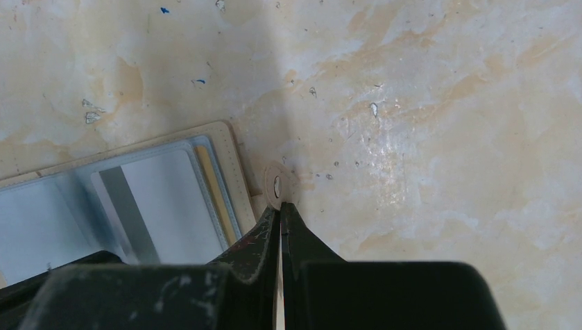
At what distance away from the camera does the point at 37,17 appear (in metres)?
0.14

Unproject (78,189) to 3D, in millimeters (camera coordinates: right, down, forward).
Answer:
(-111, 13, 155)

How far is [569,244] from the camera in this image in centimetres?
15.7

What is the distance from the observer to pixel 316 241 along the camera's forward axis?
0.309 ft

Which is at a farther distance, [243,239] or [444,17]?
[444,17]

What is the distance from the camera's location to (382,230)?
0.519 feet

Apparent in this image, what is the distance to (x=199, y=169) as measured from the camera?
0.499 ft

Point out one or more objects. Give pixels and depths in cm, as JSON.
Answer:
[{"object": "open card holder", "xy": [228, 147], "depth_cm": 15.0}, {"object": "marbled beige table", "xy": [426, 123], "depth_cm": 14.4}, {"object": "tan-gold card", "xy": [208, 178], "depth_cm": 15.3}, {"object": "silvery card", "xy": [162, 199], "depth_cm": 15.5}]

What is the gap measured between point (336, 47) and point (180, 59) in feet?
0.24

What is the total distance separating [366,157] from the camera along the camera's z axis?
14.9cm

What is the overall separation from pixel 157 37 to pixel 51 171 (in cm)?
9.2

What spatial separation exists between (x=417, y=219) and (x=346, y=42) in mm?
96

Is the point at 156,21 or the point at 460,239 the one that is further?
the point at 460,239

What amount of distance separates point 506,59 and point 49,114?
221mm

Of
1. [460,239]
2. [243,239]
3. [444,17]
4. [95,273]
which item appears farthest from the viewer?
[460,239]

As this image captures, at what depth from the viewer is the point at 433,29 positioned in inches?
5.27

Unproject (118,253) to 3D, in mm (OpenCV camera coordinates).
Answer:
(-94, 48, 161)

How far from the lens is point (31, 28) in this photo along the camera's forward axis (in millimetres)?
139
